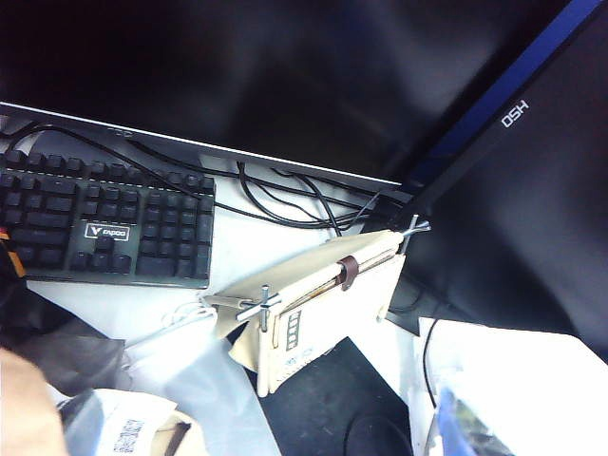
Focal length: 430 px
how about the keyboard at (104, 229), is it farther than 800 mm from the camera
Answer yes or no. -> No.
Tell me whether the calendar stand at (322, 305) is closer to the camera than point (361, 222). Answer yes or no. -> Yes.
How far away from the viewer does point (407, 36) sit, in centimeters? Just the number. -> 34.1
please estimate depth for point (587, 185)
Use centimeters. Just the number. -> 38.5
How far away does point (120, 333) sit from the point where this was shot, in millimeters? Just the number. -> 460
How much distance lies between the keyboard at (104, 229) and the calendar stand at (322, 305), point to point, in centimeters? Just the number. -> 25.0
